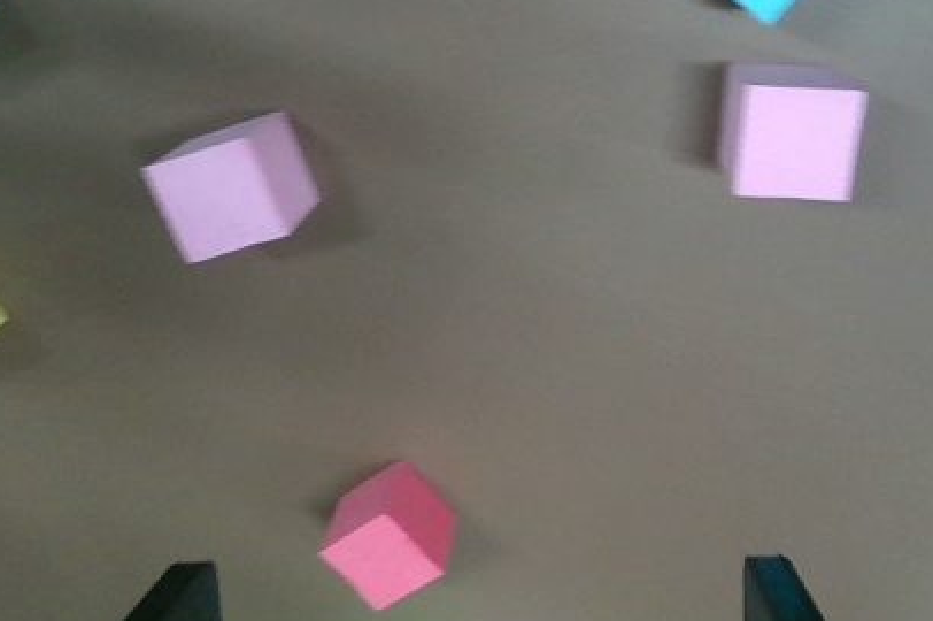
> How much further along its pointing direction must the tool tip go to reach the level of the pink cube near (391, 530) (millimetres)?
390 millimetres
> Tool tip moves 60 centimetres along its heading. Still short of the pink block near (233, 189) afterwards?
No
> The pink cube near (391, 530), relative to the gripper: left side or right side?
Left
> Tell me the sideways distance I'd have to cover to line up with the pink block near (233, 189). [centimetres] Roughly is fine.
Left 16 centimetres
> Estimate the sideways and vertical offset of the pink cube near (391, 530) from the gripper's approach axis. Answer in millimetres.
Left 82 millimetres, down 169 millimetres
